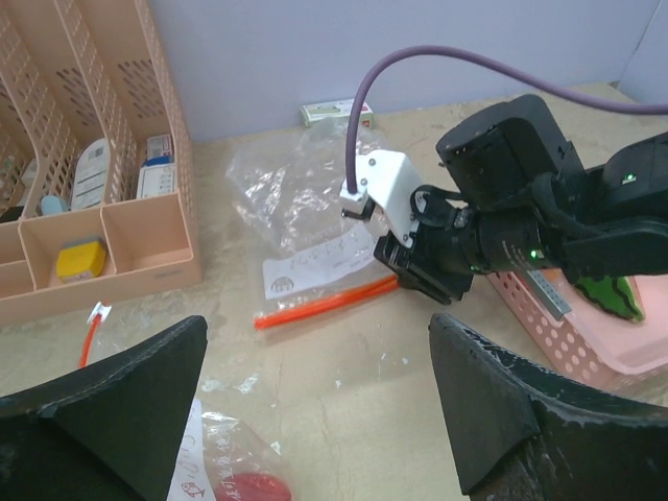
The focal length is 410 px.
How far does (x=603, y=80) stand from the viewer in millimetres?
828

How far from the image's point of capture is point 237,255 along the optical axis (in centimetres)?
50.7

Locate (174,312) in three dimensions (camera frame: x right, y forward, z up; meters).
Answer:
(-0.183, 0.450, -0.065)

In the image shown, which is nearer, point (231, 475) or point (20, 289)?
point (231, 475)

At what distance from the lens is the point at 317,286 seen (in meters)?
0.473

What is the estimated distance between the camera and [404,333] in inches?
16.94

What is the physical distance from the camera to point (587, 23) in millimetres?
729

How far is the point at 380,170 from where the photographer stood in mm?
328

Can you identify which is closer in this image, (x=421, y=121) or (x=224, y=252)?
(x=224, y=252)

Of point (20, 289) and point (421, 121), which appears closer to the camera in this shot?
point (20, 289)

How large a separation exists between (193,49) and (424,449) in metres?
0.602

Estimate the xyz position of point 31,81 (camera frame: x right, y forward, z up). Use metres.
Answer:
(-0.399, 0.521, 0.224)

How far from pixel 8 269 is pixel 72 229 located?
0.072 meters

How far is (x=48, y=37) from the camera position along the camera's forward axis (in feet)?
1.720

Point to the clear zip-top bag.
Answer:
(303, 198)

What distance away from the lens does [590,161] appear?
635mm

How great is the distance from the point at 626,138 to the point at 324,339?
62.9 cm

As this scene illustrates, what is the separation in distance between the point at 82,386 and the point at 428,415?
1.122 feet
